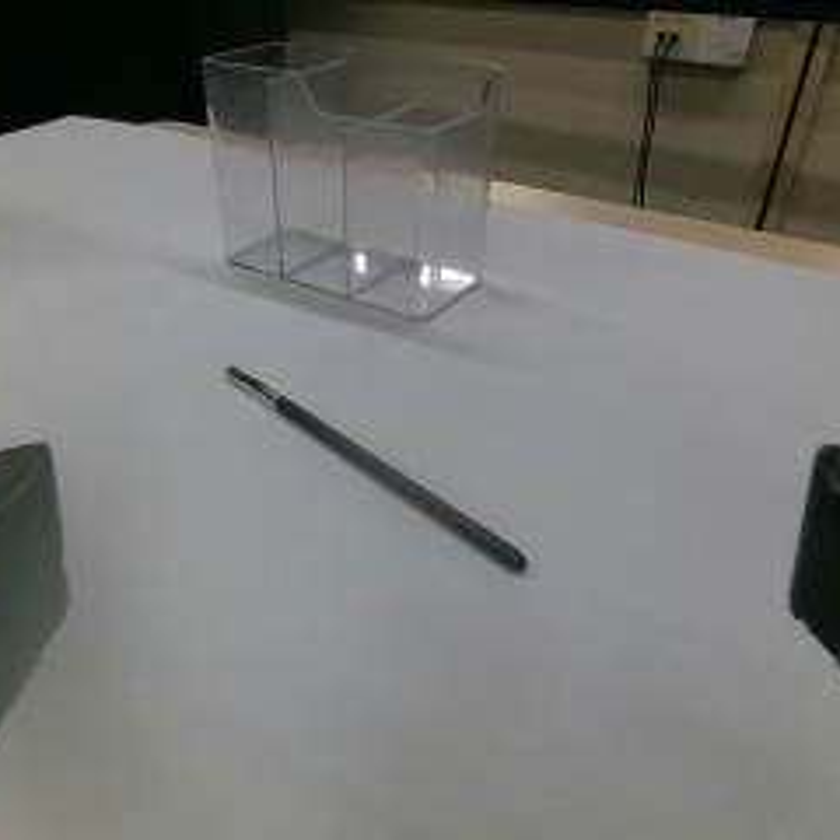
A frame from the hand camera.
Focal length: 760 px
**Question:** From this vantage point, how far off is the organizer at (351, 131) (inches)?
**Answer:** 12 in

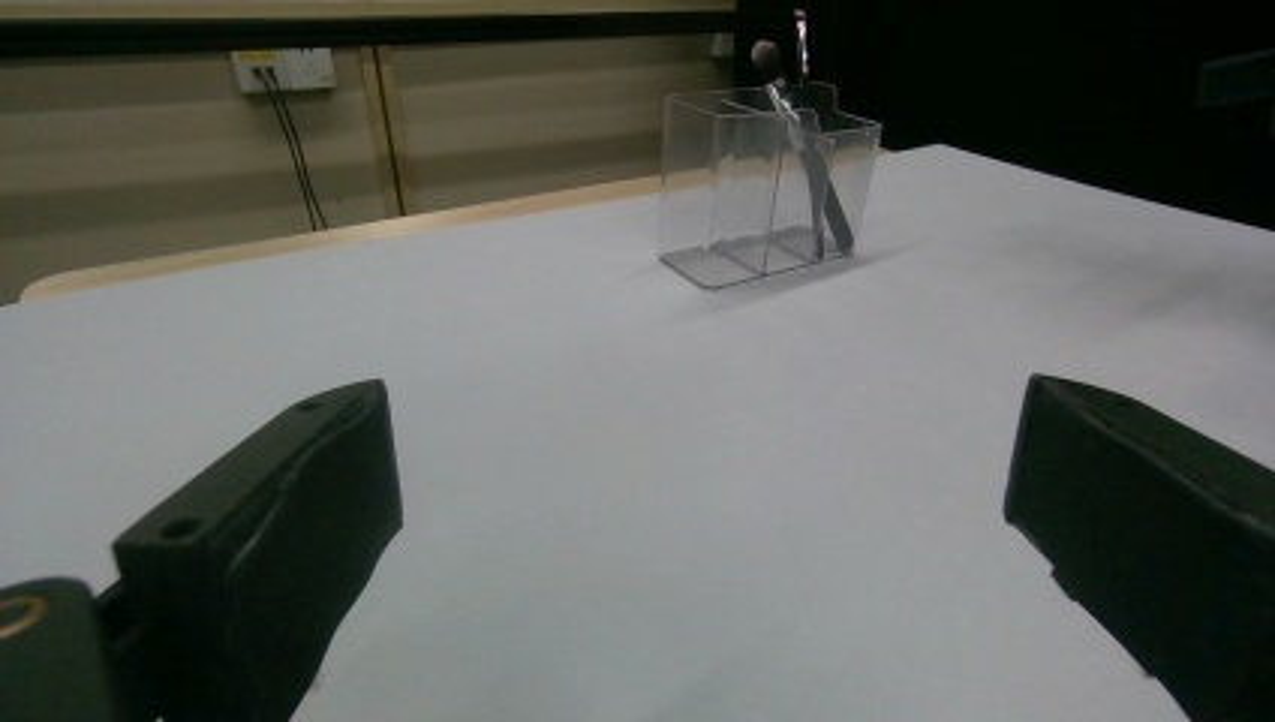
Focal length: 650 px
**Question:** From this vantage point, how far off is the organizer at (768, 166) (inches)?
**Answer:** 14 in

